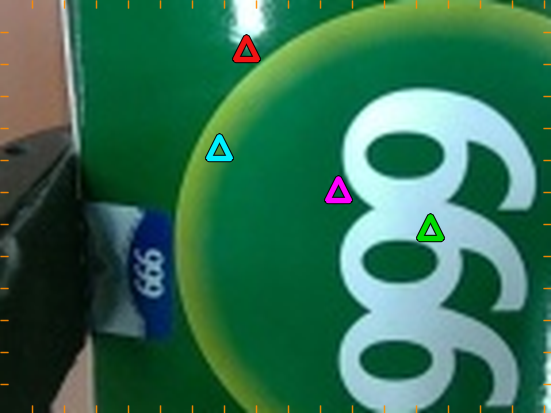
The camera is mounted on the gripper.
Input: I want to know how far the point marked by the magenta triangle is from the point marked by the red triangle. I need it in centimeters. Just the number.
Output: 1.6
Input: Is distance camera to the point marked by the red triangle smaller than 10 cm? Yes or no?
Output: yes
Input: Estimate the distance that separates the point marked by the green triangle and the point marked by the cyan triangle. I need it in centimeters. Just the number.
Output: 2.2
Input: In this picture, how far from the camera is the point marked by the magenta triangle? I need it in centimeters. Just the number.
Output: 8.1
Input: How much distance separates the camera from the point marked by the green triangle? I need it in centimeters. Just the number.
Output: 8.1
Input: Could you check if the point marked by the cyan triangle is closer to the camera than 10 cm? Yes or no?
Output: yes
